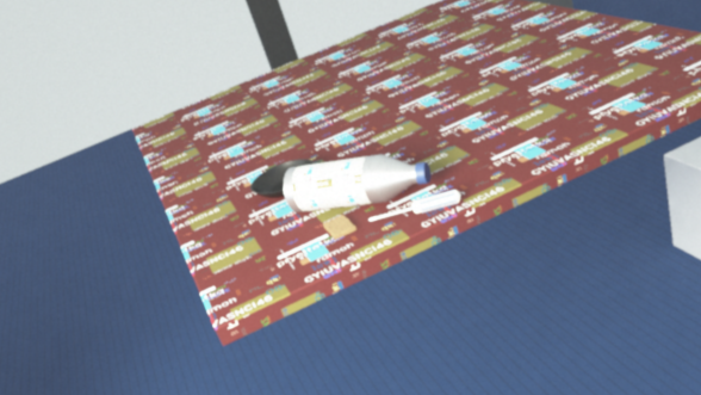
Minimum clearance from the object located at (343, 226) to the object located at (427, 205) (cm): 2.1
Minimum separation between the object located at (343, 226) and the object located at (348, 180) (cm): 1.7
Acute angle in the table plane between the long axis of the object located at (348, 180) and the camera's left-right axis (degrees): 19
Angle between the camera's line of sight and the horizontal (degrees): 25
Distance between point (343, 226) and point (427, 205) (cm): 12.3
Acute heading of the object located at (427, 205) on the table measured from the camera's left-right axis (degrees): 0
